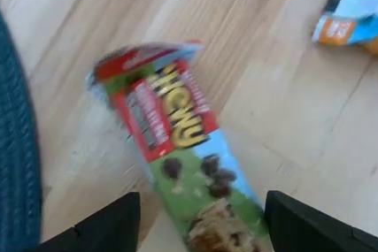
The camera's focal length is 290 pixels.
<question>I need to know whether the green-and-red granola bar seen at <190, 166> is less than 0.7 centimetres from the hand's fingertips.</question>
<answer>no</answer>
